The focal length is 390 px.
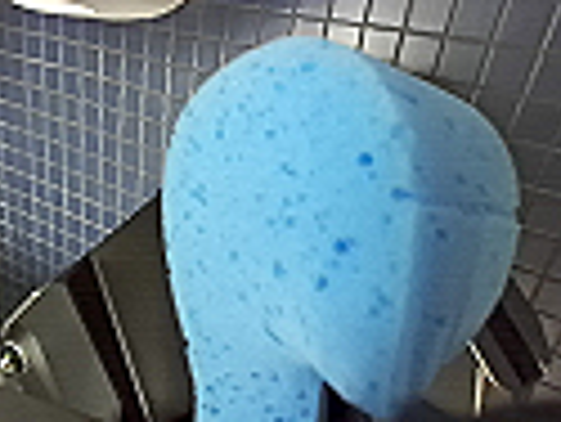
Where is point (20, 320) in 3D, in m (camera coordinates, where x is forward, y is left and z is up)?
(0.577, 0.379, -0.161)

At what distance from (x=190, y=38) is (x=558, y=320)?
0.688 meters

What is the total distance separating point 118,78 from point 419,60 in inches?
20.94

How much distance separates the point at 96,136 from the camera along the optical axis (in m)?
0.800

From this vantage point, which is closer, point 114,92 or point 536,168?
point 536,168

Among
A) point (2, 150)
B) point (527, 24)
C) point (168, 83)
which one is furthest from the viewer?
point (2, 150)

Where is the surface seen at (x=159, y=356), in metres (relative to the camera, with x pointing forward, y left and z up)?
(0.489, 0.150, -0.182)

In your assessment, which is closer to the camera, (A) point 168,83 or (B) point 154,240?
(B) point 154,240

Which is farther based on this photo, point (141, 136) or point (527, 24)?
point (141, 136)

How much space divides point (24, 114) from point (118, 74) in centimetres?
31.7

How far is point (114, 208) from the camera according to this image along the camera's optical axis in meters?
0.834

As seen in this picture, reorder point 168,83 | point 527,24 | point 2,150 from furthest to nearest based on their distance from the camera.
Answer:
1. point 2,150
2. point 168,83
3. point 527,24

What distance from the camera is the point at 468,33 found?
0.472 meters

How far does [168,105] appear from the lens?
0.698 metres

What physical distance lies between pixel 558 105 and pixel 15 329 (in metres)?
0.784

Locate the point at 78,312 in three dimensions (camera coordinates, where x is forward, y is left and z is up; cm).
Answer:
(50.8, 25.9, -13.0)

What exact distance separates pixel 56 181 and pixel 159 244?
569mm

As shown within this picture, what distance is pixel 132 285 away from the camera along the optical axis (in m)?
0.506

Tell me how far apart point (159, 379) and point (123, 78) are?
0.530m

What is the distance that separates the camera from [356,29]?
52.6cm

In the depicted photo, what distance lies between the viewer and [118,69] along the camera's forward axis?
72.6 centimetres

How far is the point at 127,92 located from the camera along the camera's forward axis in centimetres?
73.1

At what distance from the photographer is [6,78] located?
882 millimetres
